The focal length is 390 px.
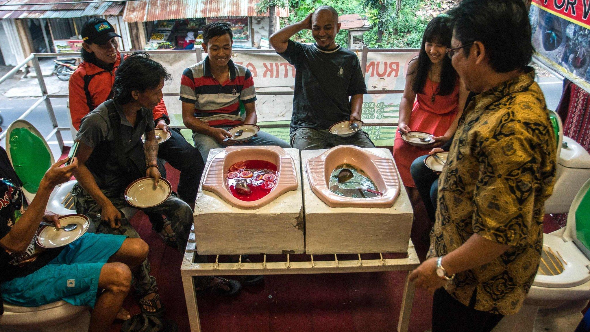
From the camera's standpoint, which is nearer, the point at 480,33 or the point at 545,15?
the point at 480,33

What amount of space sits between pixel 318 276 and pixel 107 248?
1.35 metres

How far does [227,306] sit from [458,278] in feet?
4.89

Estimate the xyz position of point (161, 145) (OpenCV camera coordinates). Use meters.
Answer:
(-1.03, -0.16, 2.98)

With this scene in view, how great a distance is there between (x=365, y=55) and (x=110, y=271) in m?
2.93

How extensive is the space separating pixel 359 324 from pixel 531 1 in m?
3.21

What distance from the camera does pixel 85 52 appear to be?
9.28 ft

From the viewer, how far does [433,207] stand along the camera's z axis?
271 centimetres

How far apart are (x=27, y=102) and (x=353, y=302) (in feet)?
31.1

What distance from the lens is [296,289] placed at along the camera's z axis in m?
2.58

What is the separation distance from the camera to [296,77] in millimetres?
3332

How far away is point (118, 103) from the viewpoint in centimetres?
227

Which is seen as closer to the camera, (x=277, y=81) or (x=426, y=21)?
(x=277, y=81)

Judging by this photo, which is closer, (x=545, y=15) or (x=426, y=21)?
(x=545, y=15)

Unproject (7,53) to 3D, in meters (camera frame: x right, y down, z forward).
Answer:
(-7.67, -3.00, 10.38)

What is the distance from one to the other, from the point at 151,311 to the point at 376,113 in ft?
9.91

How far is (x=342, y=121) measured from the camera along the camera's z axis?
320 centimetres

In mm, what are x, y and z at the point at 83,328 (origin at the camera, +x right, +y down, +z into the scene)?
(-1154, 888, 2125)

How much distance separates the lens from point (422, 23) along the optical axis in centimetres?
713

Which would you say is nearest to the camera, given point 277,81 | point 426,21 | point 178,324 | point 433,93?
point 178,324

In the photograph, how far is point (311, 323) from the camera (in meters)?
2.35

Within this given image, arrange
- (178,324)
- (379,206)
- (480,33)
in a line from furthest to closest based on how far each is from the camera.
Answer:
(178,324) → (379,206) → (480,33)

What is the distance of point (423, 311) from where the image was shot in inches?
95.3
